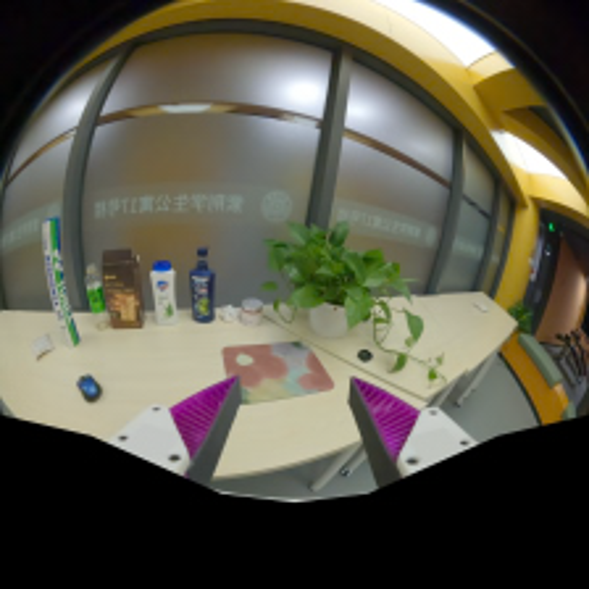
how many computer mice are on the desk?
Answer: just one
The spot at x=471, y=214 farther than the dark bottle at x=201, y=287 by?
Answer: Depth difference is 646 mm.
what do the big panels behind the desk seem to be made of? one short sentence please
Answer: they seem to be made of frosted glass.
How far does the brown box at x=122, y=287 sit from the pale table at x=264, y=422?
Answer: Somewhere around 533 mm.
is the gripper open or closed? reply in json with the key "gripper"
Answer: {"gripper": "open"}
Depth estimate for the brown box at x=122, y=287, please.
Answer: Estimated at 529 mm.
